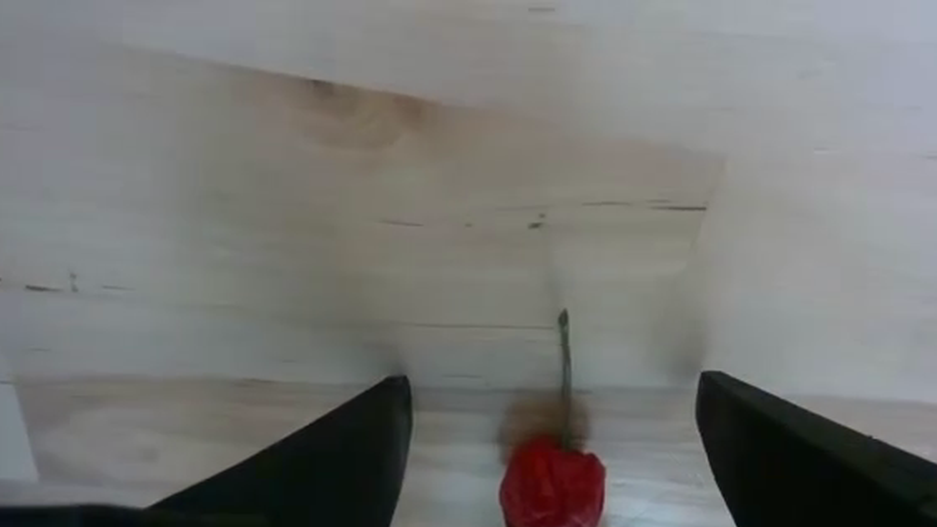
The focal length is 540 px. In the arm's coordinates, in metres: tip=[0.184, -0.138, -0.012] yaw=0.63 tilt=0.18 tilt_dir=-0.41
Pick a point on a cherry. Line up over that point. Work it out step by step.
Cherry: at (552, 496)
Where the gripper would land: (549, 398)
Offset right in the image ≈ -0.001 m
Offset up in the image ≈ -0.013 m
Image right, in the arm's axes = (cos(yaw), sin(yaw)) = (cos(0.63), sin(0.63)) = (0.808, 0.589)
Image up, in the arm's axes = (-sin(yaw), cos(yaw)) = (-0.589, 0.808)
Move = offset right × image right + offset up × image up = -0.001 × (0.808, 0.589) + (-0.013) × (-0.589, 0.808) = (0.007, -0.011) m
Target = tip + move = (0.184, -0.138) + (0.007, -0.011) = (0.191, -0.149) m
Distance to move = √(0.007² + (-0.011)²) = 0.013 m
Lined up before moving (within 0.02 m)? 0.013 < 0.02, so yes
